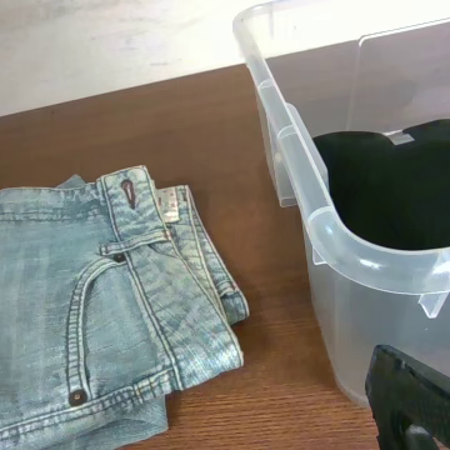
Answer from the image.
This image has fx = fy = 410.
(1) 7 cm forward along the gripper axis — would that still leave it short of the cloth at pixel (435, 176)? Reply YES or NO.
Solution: YES
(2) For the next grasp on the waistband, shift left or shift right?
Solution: left
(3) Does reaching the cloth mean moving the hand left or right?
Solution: right
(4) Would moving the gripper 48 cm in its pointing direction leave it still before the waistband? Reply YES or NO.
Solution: NO
